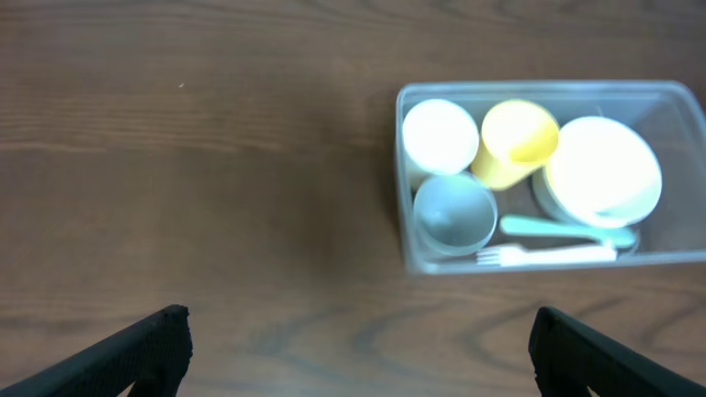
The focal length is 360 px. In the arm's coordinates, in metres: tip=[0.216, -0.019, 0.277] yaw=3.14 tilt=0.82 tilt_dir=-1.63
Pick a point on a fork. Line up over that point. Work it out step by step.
Fork: at (509, 254)
Going straight down, the gripper lands at: (337, 333)
Error right in the picture ~ 0.187 m
Error up in the picture ~ 0.082 m
Picture right, in the arm's axes = (cos(yaw), sin(yaw)) = (cos(3.14), sin(3.14)) = (-1.000, 0.002)
Picture up, in the arm's axes = (-sin(yaw), cos(yaw)) = (-0.002, -1.000)
Move = error right * picture right + error up * picture up = 0.187 * (-1.000, 0.002) + 0.082 * (-0.002, -1.000) = (-0.187, -0.082) m
New position = tip + move = (0.216, -0.019) + (-0.187, -0.082) = (0.029, -0.101) m
Distance to move = sqrt((-0.187)**2 + (-0.082)**2) = 0.204 m
Lined up before moving (within 0.02 m)? 0.204 >= 0.02, so no
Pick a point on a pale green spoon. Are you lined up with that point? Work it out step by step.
Pale green spoon: at (519, 225)
Going straight down, the gripper lands at: (337, 333)
Error right in the picture ~ 0.204 m
Error up in the picture ~ 0.116 m
Picture right, in the arm's axes = (cos(yaw), sin(yaw)) = (cos(3.14), sin(3.14)) = (-1.000, 0.002)
Picture up, in the arm's axes = (-sin(yaw), cos(yaw)) = (-0.002, -1.000)
Move = error right * picture right + error up * picture up = 0.204 * (-1.000, 0.002) + 0.116 * (-0.002, -1.000) = (-0.204, -0.116) m
New position = tip + move = (0.216, -0.019) + (-0.204, -0.116) = (0.012, -0.135) m
Distance to move = sqrt((-0.204)**2 + (-0.116)**2) = 0.235 m
Lined up (within 0.02 m)? 0.235 >= 0.02, so no
